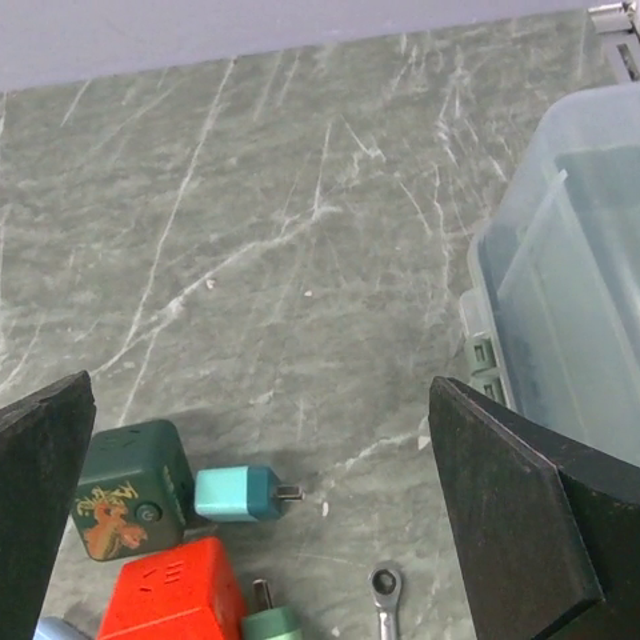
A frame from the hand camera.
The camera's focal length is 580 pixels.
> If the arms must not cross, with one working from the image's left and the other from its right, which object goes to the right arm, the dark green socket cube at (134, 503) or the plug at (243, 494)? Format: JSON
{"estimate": "the plug"}
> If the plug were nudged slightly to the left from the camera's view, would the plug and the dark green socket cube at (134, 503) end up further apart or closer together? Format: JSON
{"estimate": "closer together"}
